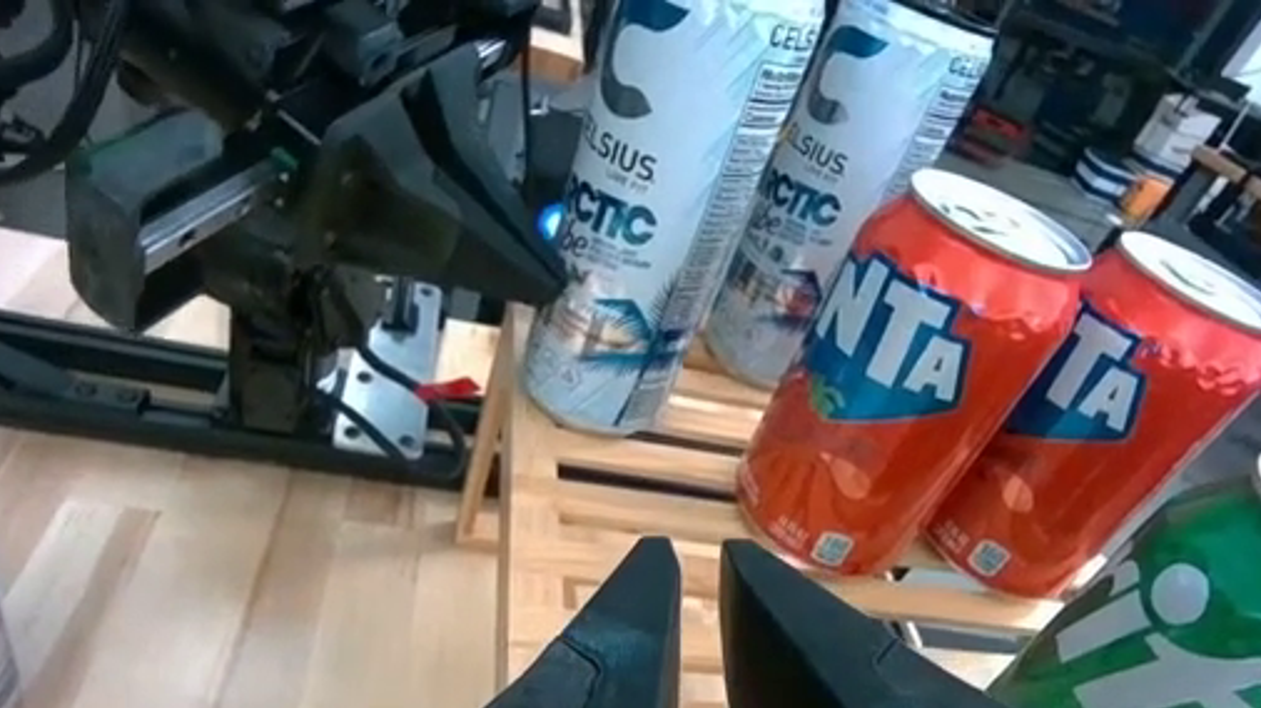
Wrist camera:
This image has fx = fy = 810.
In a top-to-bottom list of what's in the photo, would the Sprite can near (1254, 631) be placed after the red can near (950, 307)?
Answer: yes
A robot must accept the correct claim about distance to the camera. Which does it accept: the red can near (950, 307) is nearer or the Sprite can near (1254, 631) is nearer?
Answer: the Sprite can is nearer
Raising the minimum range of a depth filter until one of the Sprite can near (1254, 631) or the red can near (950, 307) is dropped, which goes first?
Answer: the Sprite can
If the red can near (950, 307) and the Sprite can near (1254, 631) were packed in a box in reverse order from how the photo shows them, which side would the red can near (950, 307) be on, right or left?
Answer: right
